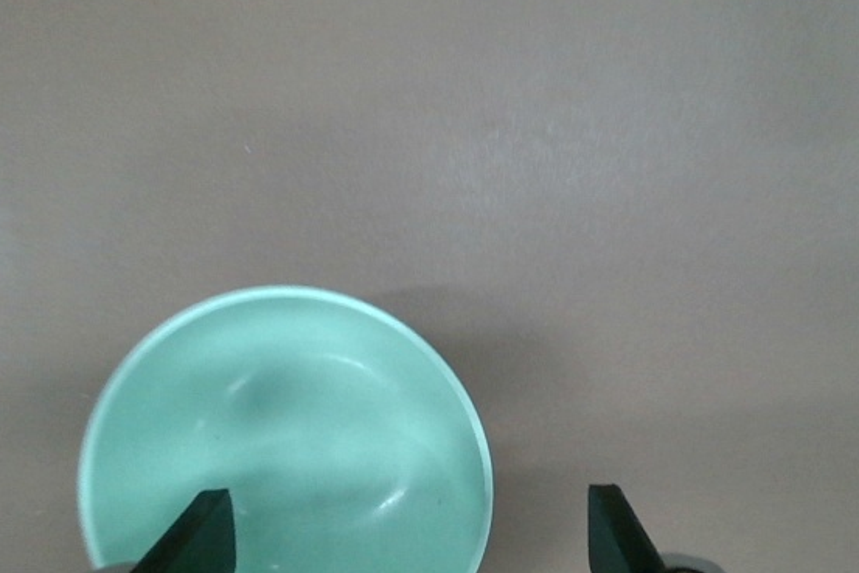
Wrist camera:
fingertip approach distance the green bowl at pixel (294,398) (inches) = 2.7
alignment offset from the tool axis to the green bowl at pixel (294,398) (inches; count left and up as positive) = (+1.9, +0.3)
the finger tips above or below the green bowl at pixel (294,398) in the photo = below
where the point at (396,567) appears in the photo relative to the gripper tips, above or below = below
